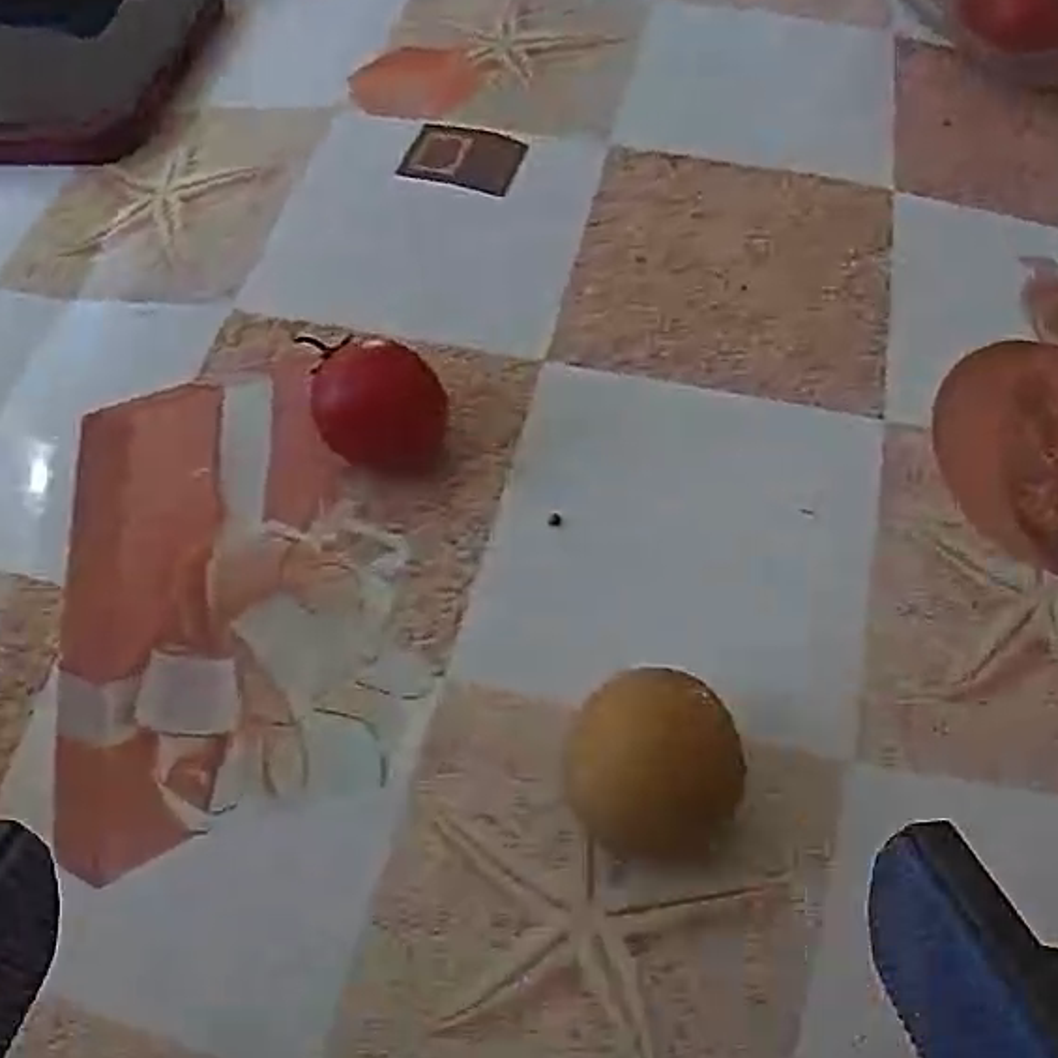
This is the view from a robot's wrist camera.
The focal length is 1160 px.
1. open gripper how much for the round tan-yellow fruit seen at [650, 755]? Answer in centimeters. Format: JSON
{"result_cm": 2.4}
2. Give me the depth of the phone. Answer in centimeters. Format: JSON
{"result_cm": 27.5}
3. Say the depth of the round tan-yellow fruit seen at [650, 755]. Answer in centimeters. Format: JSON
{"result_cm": 14.5}
